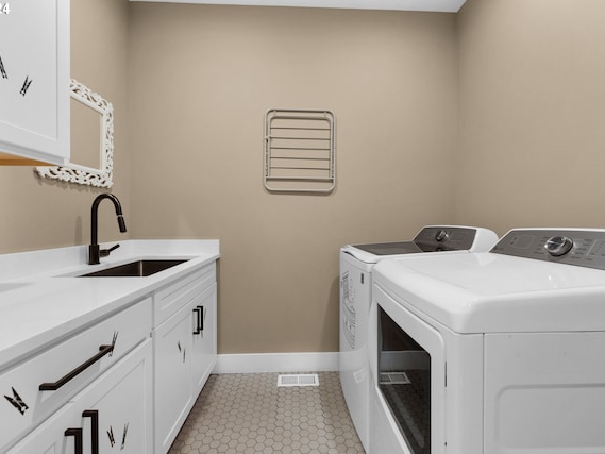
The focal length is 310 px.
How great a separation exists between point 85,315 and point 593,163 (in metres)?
1.84

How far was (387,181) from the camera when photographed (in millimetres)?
2298

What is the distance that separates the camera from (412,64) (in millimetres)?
2292

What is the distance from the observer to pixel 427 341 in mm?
755

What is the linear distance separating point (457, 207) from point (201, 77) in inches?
81.9

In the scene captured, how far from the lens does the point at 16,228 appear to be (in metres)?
1.29

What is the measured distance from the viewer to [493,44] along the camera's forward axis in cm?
188

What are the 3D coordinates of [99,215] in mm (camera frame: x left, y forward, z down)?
(1196, 1842, -69)

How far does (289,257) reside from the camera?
89.3 inches

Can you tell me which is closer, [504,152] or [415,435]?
[415,435]

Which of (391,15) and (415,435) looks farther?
(391,15)

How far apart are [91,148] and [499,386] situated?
83.7 inches

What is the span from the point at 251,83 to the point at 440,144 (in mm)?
1451

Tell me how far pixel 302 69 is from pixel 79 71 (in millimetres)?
1361

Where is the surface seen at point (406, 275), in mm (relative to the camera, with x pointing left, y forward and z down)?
(-320, 959, 150)

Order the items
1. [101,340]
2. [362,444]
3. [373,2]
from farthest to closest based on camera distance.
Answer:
1. [373,2]
2. [362,444]
3. [101,340]

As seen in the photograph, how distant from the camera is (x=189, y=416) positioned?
5.76ft

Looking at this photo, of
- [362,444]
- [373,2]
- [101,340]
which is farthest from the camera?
[373,2]

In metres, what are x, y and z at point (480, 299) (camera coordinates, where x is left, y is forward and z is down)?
(-0.37, 0.65, 0.15)

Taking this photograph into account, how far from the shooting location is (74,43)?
1624 mm

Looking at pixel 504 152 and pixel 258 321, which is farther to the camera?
pixel 258 321

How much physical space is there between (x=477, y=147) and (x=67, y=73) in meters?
2.21

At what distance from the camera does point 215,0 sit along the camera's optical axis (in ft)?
7.10
